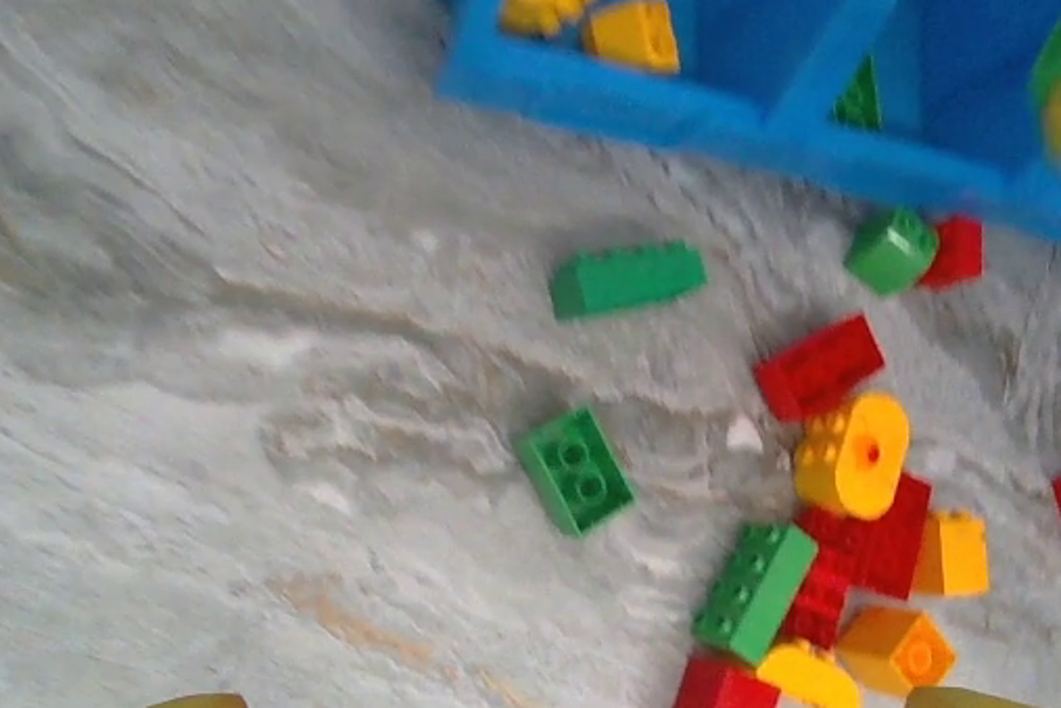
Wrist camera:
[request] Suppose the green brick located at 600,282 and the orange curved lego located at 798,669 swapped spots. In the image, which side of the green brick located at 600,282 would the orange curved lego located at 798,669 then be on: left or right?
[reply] left
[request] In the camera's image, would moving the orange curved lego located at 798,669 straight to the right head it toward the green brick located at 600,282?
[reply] no
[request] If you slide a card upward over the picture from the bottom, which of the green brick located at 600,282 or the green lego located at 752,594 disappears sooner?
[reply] the green lego
